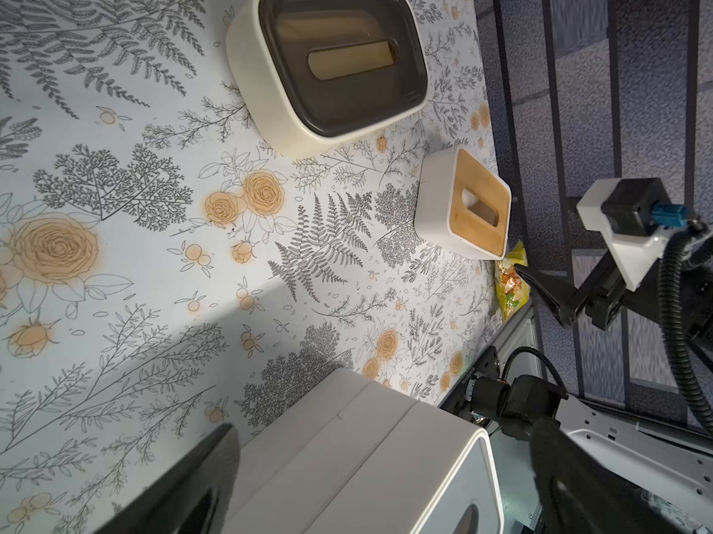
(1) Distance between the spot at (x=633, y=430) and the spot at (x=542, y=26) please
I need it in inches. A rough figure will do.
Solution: 25
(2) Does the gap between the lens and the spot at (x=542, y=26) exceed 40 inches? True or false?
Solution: false
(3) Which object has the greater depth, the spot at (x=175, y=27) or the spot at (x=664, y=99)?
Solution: spot at (x=664, y=99)
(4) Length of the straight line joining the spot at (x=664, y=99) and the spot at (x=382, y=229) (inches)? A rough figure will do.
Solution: 19
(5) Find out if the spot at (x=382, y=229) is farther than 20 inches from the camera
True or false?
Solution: false
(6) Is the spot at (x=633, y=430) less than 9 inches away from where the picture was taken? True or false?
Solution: false
